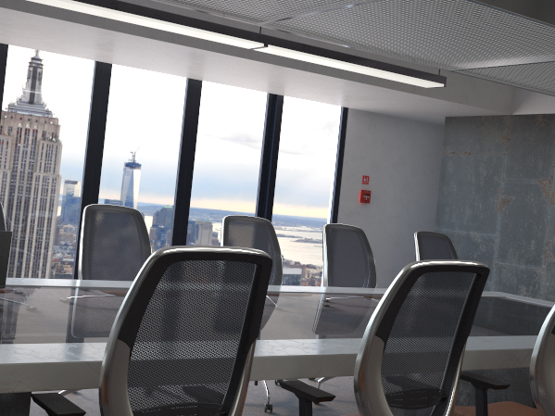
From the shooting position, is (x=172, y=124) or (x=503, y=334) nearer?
(x=503, y=334)

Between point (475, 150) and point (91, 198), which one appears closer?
point (91, 198)

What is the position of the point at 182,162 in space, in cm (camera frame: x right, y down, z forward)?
(-108, -52, 932)

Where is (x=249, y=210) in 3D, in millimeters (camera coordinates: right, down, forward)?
(-339, 32, 9947)

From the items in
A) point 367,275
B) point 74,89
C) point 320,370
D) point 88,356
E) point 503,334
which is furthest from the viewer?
point 74,89

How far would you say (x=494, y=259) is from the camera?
9745 mm

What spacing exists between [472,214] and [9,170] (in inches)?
212

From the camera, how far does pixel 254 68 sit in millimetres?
7913

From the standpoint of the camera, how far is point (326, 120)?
10493 mm

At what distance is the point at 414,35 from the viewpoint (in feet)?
15.6

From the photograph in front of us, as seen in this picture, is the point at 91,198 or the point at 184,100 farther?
the point at 184,100

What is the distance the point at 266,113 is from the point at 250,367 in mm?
7677

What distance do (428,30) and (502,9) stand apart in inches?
27.5

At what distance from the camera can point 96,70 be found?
8.61 m

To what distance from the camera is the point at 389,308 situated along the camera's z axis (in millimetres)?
2757

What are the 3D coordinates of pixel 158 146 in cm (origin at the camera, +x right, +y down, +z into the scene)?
(-133, -69, 914)

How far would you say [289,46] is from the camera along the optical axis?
251 inches

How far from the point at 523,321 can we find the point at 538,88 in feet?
6.94

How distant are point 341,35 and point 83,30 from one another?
2699 mm

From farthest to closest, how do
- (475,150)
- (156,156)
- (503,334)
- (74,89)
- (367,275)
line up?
(475,150)
(156,156)
(74,89)
(367,275)
(503,334)

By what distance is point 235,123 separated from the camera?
9.74m

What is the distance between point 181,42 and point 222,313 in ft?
16.2

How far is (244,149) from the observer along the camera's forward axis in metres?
9.83
